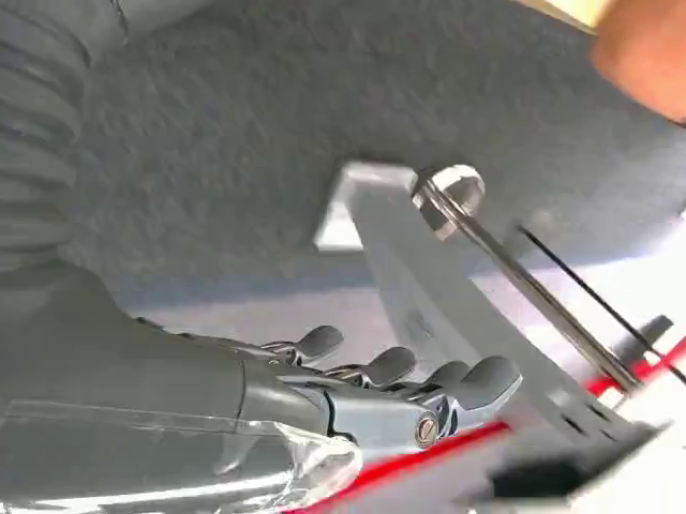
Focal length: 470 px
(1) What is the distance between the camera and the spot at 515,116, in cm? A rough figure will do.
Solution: ~161 cm
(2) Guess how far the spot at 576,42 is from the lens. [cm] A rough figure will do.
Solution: ~149 cm
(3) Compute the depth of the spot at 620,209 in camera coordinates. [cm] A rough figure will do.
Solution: ~251 cm
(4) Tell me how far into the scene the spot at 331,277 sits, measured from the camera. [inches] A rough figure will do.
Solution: ~69 in
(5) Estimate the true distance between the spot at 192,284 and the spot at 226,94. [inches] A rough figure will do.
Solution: ~24 in
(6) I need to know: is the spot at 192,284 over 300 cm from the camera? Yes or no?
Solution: no
